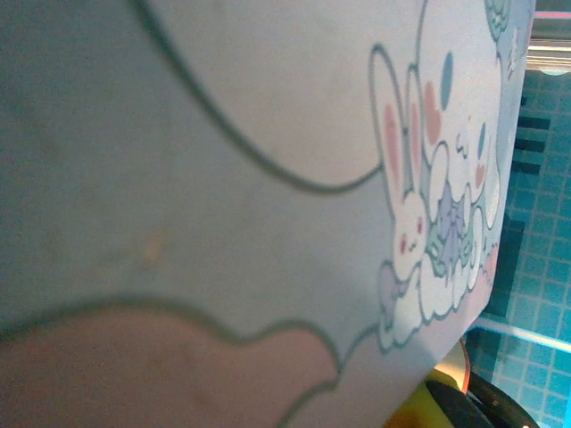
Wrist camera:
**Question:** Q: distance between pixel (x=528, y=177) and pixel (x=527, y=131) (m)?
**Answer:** Straight line: 0.087 m.

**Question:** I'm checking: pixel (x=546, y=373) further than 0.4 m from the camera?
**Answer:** Yes.

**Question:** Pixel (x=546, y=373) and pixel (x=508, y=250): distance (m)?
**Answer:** Estimated: 0.209 m.

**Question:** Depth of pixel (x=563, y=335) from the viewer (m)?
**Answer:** The camera is 0.575 m from pixel (x=563, y=335).

